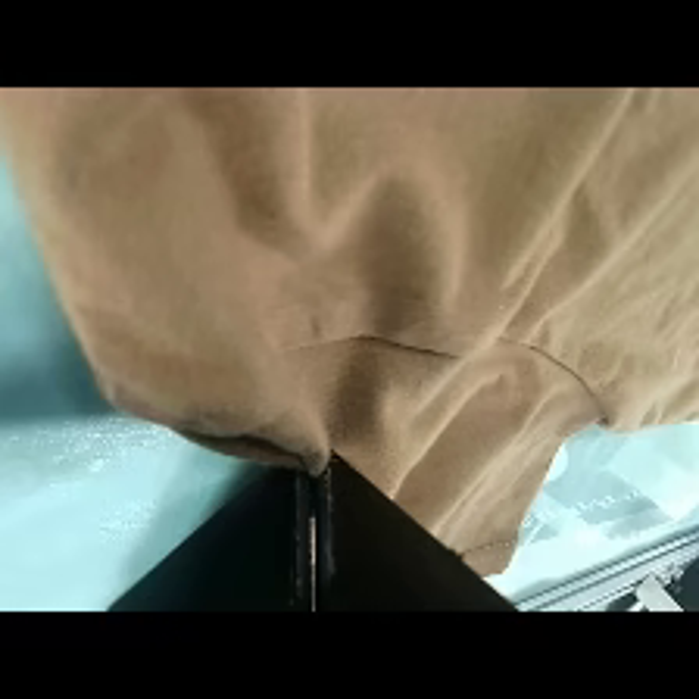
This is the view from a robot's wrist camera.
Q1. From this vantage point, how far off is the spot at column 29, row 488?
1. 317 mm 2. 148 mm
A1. 2. 148 mm

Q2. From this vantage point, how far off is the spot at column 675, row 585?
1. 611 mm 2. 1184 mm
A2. 1. 611 mm

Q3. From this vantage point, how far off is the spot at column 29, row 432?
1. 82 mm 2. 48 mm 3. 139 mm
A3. 3. 139 mm

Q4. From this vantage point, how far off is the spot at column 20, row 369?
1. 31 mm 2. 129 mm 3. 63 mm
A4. 2. 129 mm

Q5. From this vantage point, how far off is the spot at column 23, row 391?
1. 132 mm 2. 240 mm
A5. 1. 132 mm

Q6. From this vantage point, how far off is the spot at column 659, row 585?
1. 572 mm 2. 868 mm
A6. 1. 572 mm

